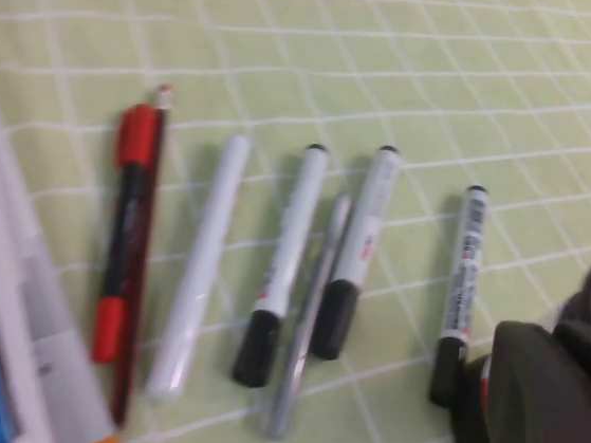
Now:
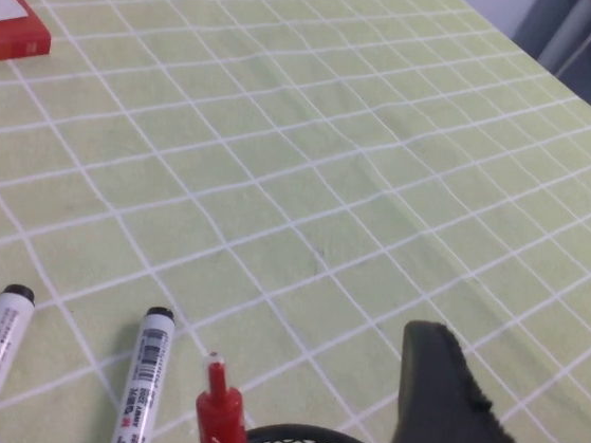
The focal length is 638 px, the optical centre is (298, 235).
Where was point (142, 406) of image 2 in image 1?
[474, 248]
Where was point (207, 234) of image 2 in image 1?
[500, 144]
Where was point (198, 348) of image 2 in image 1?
[497, 224]
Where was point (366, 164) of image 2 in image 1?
out of view
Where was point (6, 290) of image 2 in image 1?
[386, 148]
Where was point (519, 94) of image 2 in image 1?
out of view
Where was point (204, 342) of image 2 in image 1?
[502, 221]
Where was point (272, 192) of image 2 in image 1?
[545, 124]
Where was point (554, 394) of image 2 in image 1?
out of view
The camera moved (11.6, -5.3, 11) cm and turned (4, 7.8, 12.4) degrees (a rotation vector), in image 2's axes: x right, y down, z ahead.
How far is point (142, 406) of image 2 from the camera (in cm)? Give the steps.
In image 1: (474, 248)
Lens distortion: small
With the camera's turn undone = (474, 248) rotated by (-4, -7.8, -12.4) degrees = (388, 263)
Parallax in x = 388 − 142 = 246 px
Pixels from centre = 388 − 298 = 90 px
Depth = (focal length × move right − pixels from centre × move ahead) / parallax = (638 × 11.6 − 90 × 11) / 246 = (7400.8 − 990) / 246 = 6410.8 / 246 = 26.1 cm
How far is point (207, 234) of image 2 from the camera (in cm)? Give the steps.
In image 1: (500, 144)
Lens distortion: small
With the camera's turn undone = (500, 144) rotated by (-4, -7.8, -12.4) degrees = (389, 161)
Parallax in x = 389 − 207 = 182 px
Pixels from centre = 389 − 298 = 91 px
Depth = (focal length × move right − pixels from centre × move ahead) / parallax = (638 × 11.6 − 91 × 11) / 182 = (7400.8 − 1001) / 182 = 6399.8 / 182 = 35.2 cm
